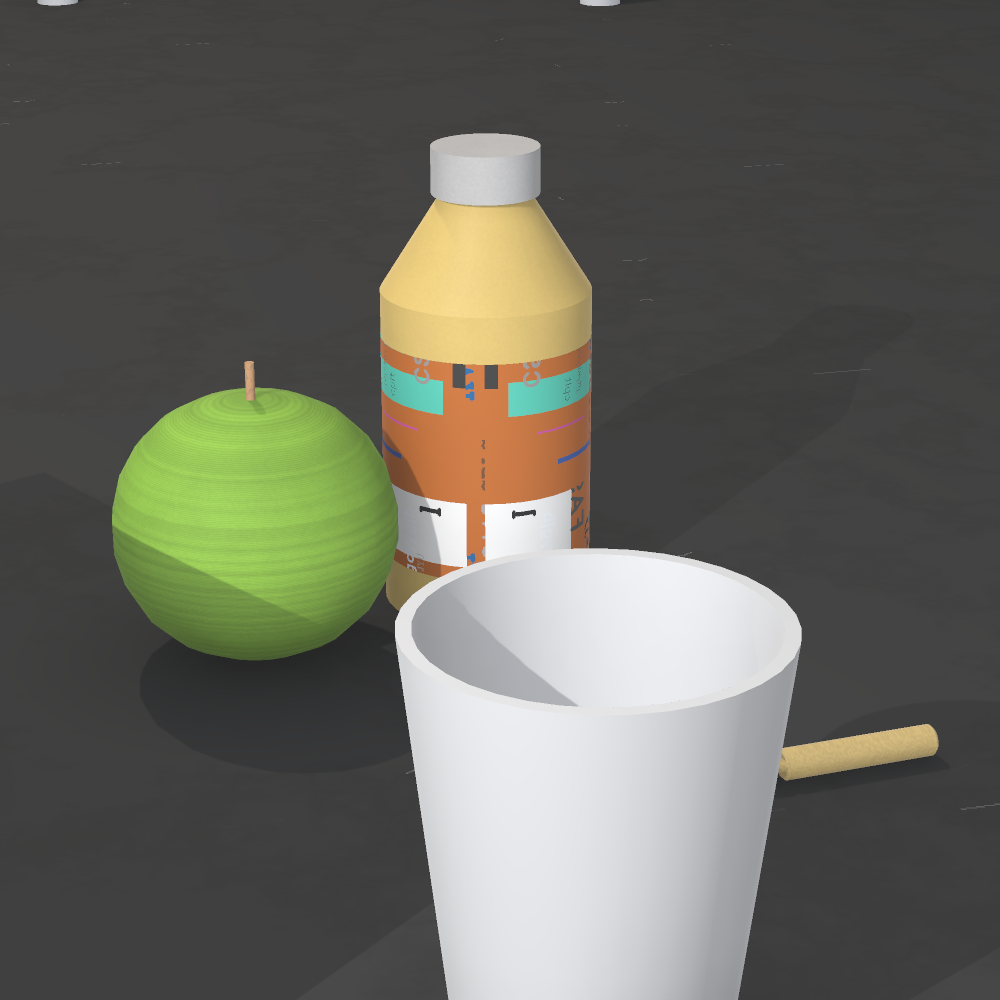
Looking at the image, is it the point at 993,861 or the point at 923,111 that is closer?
the point at 993,861

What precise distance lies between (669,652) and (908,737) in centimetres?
14.2

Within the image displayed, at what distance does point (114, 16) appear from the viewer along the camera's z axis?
1610mm

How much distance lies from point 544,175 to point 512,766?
0.80 m

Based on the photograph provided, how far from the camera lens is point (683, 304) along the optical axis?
0.96 m

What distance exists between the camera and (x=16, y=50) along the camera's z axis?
4.900 feet

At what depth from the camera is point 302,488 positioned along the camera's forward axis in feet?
2.00

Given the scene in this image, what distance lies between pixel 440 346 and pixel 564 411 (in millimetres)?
40

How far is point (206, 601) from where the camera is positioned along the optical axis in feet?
2.01

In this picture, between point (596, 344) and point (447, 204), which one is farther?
point (596, 344)

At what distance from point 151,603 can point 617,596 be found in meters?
0.19

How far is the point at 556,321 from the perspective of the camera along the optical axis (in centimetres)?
63.9

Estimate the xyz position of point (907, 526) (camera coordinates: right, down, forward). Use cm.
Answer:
(12.6, 0.8, 73.7)

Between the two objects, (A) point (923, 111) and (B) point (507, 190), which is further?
(A) point (923, 111)

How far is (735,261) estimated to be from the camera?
3.365 ft

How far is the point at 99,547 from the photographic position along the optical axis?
72.2 cm

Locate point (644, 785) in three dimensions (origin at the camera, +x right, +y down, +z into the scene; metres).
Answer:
(0.025, 0.049, 0.406)

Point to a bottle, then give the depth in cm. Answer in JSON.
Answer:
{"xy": [485, 370], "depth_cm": 63.6}
